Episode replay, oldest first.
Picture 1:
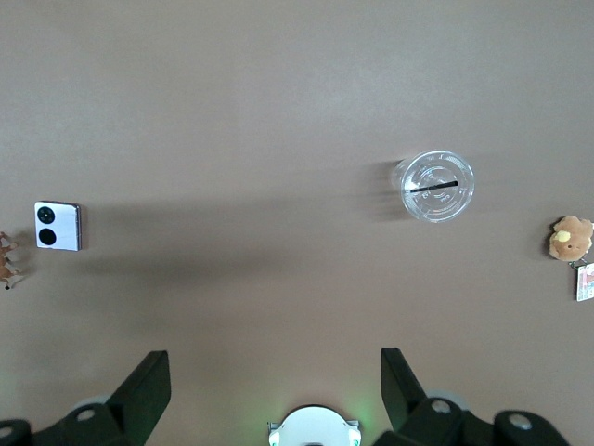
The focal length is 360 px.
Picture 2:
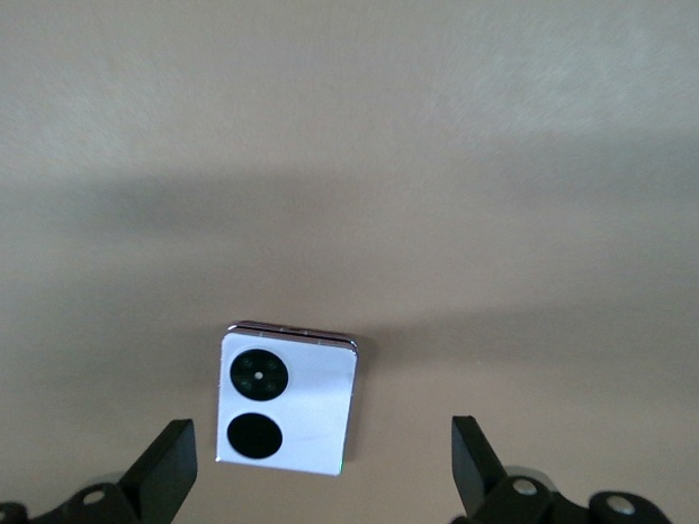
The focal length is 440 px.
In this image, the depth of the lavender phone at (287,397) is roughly 23.6 cm.
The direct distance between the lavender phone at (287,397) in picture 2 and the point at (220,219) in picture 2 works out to 10.2 cm.
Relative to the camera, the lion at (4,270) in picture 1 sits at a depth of 64.9 cm.
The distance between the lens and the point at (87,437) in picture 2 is 26.8 cm.
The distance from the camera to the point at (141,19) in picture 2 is 20.6 cm.
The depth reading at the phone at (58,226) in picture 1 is 63.8 cm.
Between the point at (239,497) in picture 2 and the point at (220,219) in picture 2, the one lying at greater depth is the point at (239,497) in picture 2.
